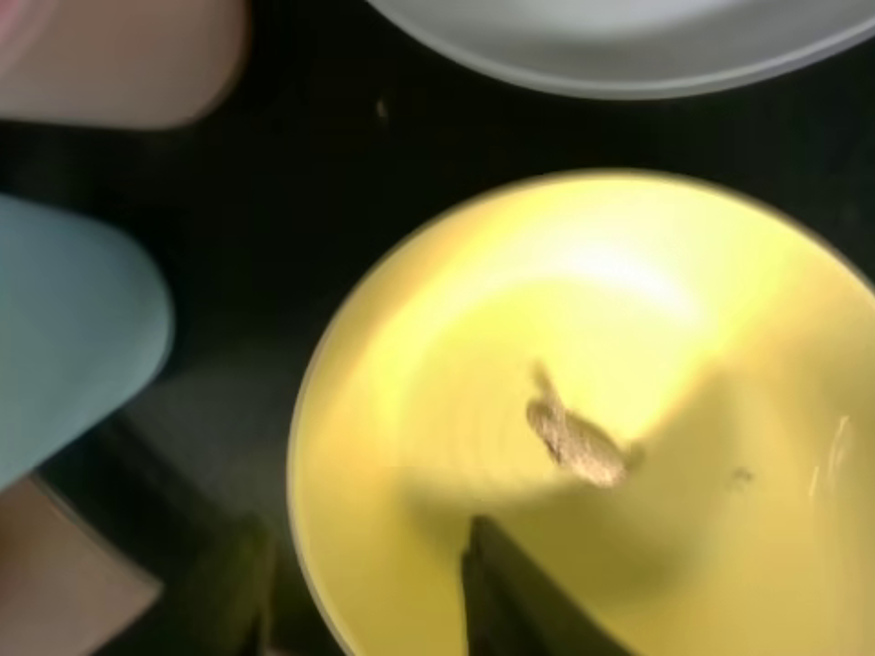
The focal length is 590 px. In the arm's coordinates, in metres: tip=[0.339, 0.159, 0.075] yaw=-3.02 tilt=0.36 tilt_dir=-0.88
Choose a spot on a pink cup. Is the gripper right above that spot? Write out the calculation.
Pink cup: pixel (86, 62)
Where the gripper would land: (414, 423)
Offset right in the image ≈ -0.054 m
Offset up in the image ≈ 0.081 m
Image right, in the arm's axes = (cos(yaw), sin(yaw)) = (cos(-3.02), sin(-3.02)) = (-0.993, -0.121)
Image up, in the arm's axes = (-sin(yaw), cos(yaw)) = (0.121, -0.993)
Move = offset right × image right + offset up × image up = -0.054 × (-0.993, -0.121) + 0.081 × (0.121, -0.993) = (0.063, -0.074) m
Goal = tip + move = (0.339, 0.159) + (0.063, -0.074) = (0.402, 0.085) m
Distance to move = √(0.063² + (-0.074)²) = 0.097 m
Lined up (within 0.02 m)? 0.097 ≥ 0.02, so no
